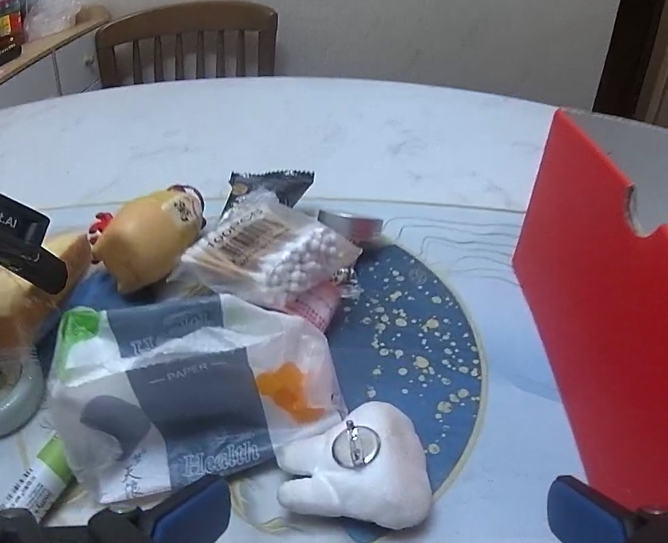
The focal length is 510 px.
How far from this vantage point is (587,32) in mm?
1136

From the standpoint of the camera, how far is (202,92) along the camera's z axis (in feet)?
1.916

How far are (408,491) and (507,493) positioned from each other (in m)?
0.054

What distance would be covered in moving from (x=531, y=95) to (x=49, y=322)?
132.9cm

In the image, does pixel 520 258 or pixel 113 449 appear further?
pixel 520 258

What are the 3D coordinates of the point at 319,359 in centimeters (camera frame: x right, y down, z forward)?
(-0.6, 3.5, 20.0)

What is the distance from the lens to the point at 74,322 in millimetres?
182

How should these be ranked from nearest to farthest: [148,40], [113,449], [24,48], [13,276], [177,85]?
[113,449] → [13,276] → [177,85] → [24,48] → [148,40]

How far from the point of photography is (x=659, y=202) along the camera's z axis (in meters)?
0.277

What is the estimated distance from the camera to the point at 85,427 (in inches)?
6.86

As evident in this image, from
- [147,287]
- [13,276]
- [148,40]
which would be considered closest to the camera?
[13,276]

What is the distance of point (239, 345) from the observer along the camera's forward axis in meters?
0.184

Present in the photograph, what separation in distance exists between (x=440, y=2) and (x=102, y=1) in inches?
33.71

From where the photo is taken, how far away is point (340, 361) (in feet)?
0.817

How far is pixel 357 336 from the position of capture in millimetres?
263

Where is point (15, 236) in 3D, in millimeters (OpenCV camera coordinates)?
(-144, -22, 196)

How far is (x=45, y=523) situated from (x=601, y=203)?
11.07 inches

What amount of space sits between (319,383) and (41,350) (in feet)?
0.569

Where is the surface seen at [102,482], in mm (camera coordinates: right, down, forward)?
(-97, 81, 178)

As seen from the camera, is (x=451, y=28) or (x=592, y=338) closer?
(x=592, y=338)

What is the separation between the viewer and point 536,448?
20.8 cm

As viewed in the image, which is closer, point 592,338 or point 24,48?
point 592,338

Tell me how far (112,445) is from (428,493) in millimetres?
126
